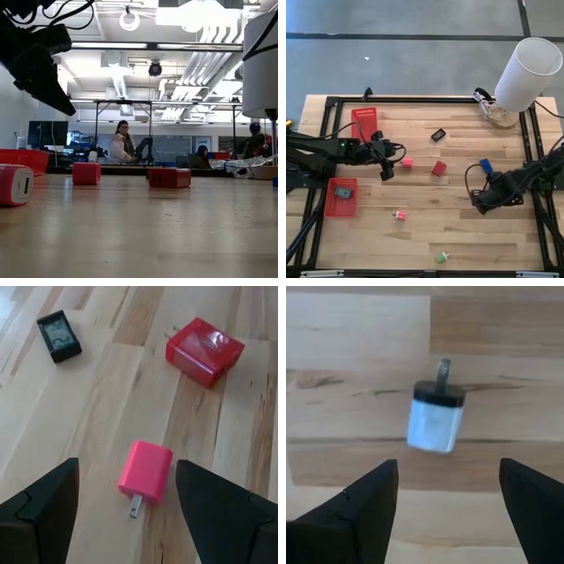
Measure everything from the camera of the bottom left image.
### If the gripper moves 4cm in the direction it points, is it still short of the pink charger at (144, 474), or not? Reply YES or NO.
YES.

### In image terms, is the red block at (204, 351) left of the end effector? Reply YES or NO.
NO.

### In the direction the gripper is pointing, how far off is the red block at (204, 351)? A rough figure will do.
Depth-wise, along the approach, the red block at (204, 351) lies in front of the fingers by 15cm.

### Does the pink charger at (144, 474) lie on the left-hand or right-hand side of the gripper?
Horizontally, the pink charger at (144, 474) is offset from the gripper to the right.

